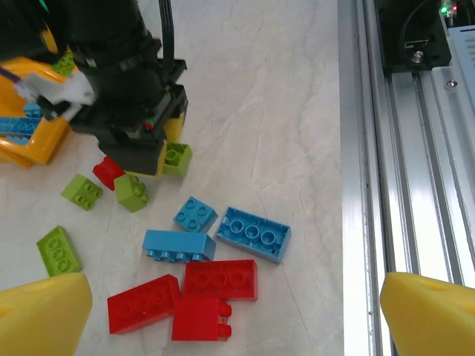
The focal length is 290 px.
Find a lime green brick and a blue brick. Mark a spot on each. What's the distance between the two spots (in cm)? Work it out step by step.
Lime green brick: pixel (56, 248), depth ≈ 32.4 cm
Blue brick: pixel (261, 236), depth ≈ 26.4 cm
Gap in the image plane ≈ 22.6 cm
Depth gap = 32.4 - 26.4 = 6.0 cm
Distance = sqrt(gap in the image plane^2 + depth gap^2) = sqrt(22.6^2 + 6.0^2) = 23.4 cm
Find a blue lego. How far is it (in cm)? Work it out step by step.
Location: (197, 216)
Edge pixels: (183, 207), (209, 227)
Apparent span = sqrt((209 - 183)^2 + (227 - 207)^2) = 33 px
True span ≈ 3.5 cm
Depth = focal length * true span / apparent span = 290 * 3.5 / 33 = 30.8 cm
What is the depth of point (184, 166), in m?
0.316
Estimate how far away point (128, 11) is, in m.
0.194
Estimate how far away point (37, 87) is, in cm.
25.8
